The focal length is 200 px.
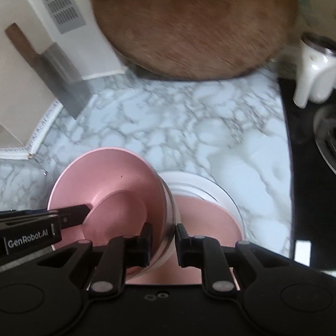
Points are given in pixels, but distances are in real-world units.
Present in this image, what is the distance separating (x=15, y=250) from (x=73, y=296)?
0.228 feet

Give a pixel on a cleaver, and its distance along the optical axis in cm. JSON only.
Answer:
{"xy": [58, 75], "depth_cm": 40.3}

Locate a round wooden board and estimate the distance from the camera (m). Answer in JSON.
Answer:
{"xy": [193, 33], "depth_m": 0.335}

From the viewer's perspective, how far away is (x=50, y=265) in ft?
0.221

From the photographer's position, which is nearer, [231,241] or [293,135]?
[231,241]

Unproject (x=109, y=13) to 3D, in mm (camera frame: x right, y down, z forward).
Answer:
(-107, -298, 299)

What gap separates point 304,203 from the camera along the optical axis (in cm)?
25.5

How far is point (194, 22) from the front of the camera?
12.24 inches

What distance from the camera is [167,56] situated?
0.393 meters

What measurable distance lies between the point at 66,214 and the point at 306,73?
398 mm

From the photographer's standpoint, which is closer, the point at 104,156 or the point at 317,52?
the point at 104,156

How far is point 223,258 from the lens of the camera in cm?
7.6

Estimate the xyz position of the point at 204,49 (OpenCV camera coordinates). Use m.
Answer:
(0.075, -0.242, 0.366)

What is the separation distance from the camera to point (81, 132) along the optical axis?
1.481 ft

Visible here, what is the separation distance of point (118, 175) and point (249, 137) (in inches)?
10.14

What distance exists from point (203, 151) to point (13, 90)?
0.400 metres

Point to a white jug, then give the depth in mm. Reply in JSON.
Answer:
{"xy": [317, 72], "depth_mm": 257}

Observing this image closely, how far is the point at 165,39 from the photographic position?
1.166 feet

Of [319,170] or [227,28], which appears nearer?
[319,170]

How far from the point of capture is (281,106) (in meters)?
0.363
